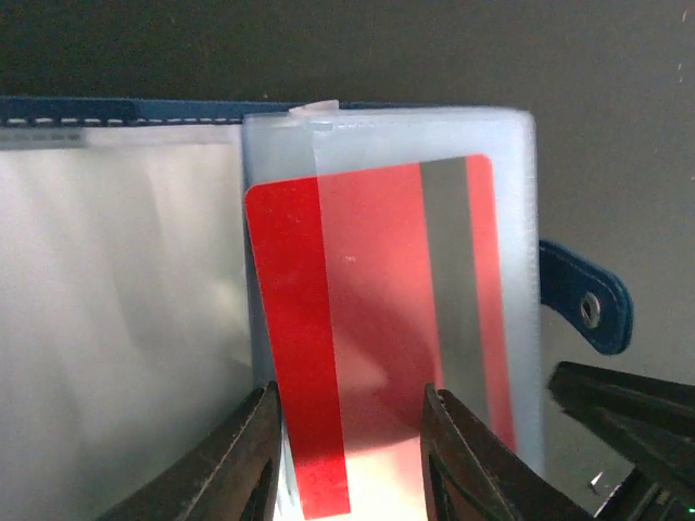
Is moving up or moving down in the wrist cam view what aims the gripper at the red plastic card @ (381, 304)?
up
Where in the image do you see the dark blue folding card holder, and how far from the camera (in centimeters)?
(381, 130), 8.3 cm
